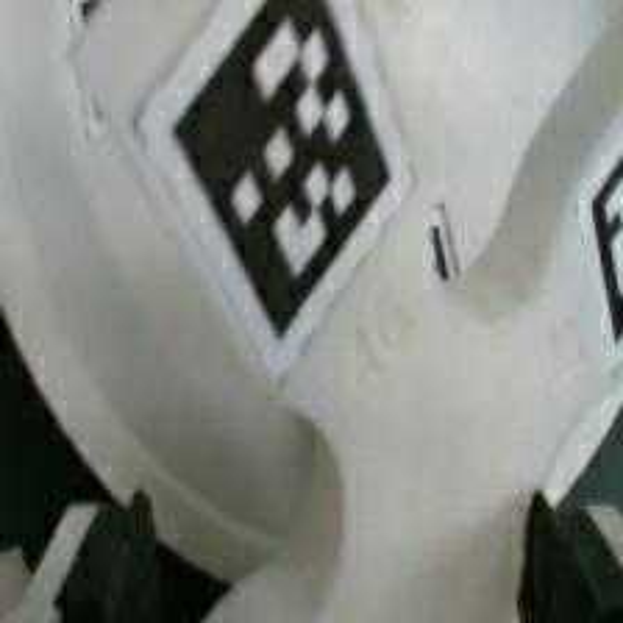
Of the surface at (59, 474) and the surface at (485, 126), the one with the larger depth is the surface at (485, 126).
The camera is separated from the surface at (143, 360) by 113 mm.
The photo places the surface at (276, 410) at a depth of 116 mm.
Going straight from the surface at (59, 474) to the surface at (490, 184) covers 124 mm.
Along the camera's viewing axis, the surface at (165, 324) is 115 mm out.
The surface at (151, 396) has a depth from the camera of 112 mm.
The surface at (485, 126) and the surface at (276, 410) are 77 mm apart.
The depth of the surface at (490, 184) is 129 mm.
